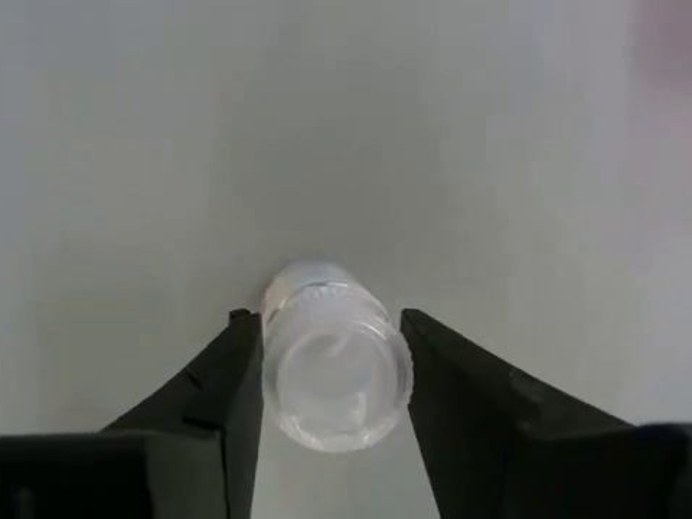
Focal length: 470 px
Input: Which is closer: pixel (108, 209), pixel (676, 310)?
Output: Pixel (108, 209).
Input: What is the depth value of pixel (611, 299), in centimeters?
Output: 17.5 centimeters.
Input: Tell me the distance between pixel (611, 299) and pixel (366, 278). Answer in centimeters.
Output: 9.0 centimeters.
